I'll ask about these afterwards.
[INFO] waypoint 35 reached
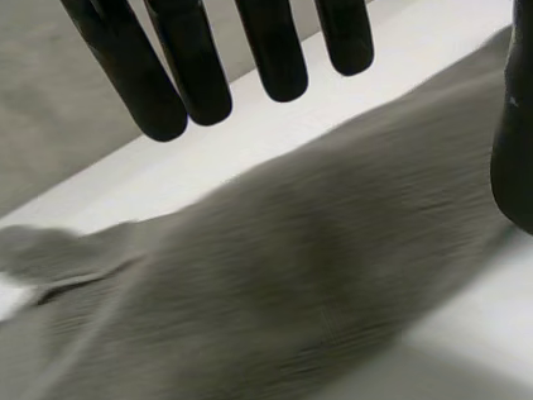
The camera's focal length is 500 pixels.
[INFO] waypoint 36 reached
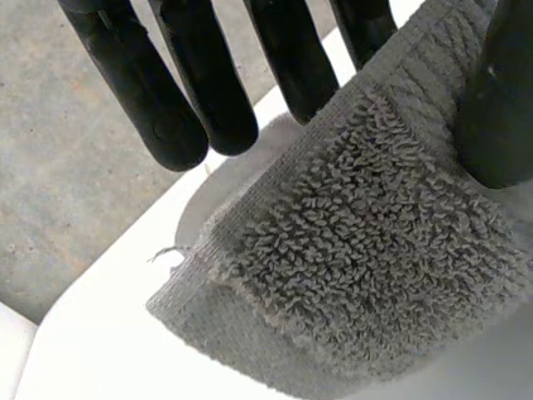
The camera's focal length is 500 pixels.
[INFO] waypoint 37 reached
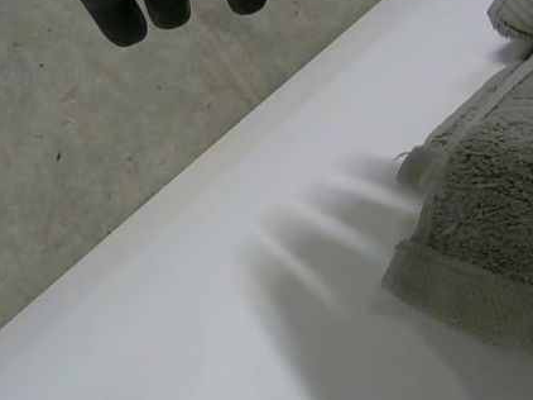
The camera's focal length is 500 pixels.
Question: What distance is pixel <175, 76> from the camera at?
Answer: Looking through the camera, pixel <175, 76> is about 576 mm away.

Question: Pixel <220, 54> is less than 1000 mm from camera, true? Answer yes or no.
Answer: yes

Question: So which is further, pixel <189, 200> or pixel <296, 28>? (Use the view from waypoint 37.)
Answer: Of the two, pixel <189, 200> and pixel <296, 28>, the farther is pixel <296, 28>.

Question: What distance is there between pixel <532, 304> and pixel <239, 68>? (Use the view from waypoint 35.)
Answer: As the crow flies, pixel <532, 304> to pixel <239, 68> is 607 mm.

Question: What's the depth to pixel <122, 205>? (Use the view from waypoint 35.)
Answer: Measured from the camera, pixel <122, 205> is 457 mm away.

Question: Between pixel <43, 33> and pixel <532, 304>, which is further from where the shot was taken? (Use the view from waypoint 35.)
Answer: In terms of distance to the camera, between pixel <532, 304> and pixel <43, 33> the larger belongs to pixel <43, 33>.

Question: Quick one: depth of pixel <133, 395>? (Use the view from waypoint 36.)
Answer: Pixel <133, 395> appears at a camera distance of 350 mm.

